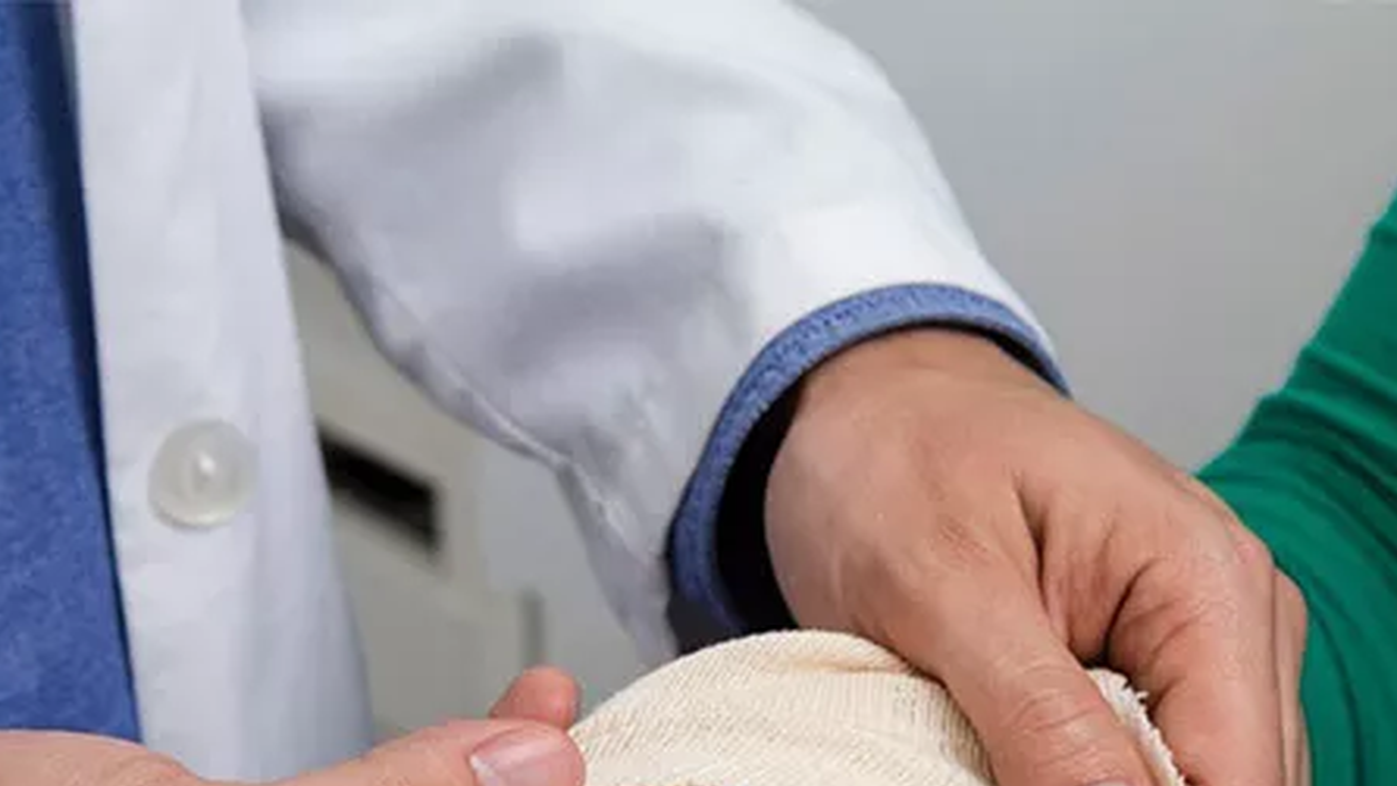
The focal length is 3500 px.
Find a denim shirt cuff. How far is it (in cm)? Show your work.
Pixel: (756, 430)
Edge pixels: (675, 612), (938, 286)
Span in pixels = sqrt((938 - 675)^2 + (612 - 286)^2) = 419 px
Real span: about 7.4 cm
Distance from the camera = focal length * real span / span in pixels = 3500 * 7.4 / 419 = 61.8 cm
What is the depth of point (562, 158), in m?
0.62
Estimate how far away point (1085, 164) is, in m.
0.79
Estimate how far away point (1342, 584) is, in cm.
63.3
